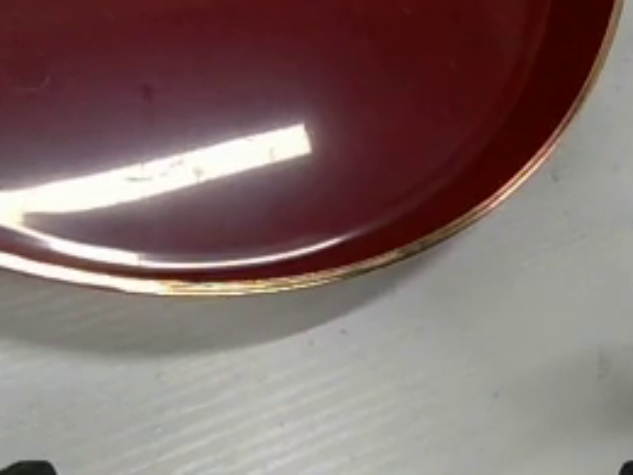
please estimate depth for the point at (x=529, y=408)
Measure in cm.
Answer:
27.3
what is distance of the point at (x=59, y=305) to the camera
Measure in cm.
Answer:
22.3
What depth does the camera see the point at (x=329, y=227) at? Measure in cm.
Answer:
25.3
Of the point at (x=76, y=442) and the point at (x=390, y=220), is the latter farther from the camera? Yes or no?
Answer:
Yes
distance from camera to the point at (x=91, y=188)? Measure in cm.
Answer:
22.9
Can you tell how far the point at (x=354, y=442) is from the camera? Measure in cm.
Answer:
24.6
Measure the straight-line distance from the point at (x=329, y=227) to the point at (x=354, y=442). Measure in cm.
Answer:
5.7
